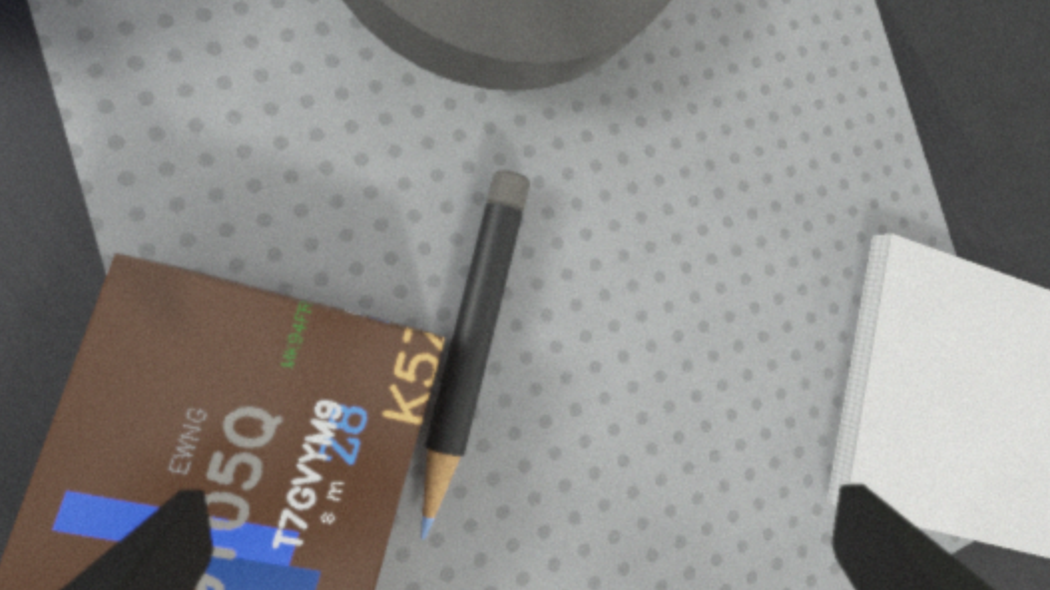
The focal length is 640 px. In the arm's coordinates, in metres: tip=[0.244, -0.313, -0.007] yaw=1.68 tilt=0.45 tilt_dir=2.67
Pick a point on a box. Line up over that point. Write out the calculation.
Box: at (263, 455)
Where the gripper would land: (463, 442)
Gap right in the image: about -0.048 m
Gap up in the image: about 0.003 m
Image right, in the arm's axes = (cos(yaw), sin(yaw)) = (cos(1.68), sin(1.68)) = (-0.109, 0.994)
Image up, in the arm's axes = (-sin(yaw), cos(yaw)) = (-0.994, -0.109)
Move = gap right * image right + gap up * image up = -0.048 * (-0.109, 0.994) + 0.003 * (-0.994, -0.109) = (0.002, -0.048) m
Target = tip + move = (0.244, -0.313) + (0.002, -0.048) = (0.246, -0.361) m
Distance to move = sqrt(0.002^2 + (-0.048)^2) = 0.048 m
Already lined up (within 0.02 m)? 0.048 >= 0.02, so no
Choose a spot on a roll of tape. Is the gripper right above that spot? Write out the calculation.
Roll of tape: at (455, 8)
Where the gripper would land: (463, 442)
Gap right in the image: about -0.006 m
Gap up in the image: about 0.111 m
Image right, in the arm's axes = (cos(yaw), sin(yaw)) = (cos(1.68), sin(1.68)) = (-0.109, 0.994)
Image up, in the arm's axes = (-sin(yaw), cos(yaw)) = (-0.994, -0.109)
Move = gap right * image right + gap up * image up = -0.006 * (-0.109, 0.994) + 0.111 * (-0.994, -0.109) = (-0.110, -0.018) m
Target = tip + move = (0.244, -0.313) + (-0.110, -0.018) = (0.134, -0.331) m
Distance to move = sqrt((-0.110)^2 + (-0.018)^2) = 0.111 m
Lined up (within 0.02 m)? 0.111 >= 0.02, so no
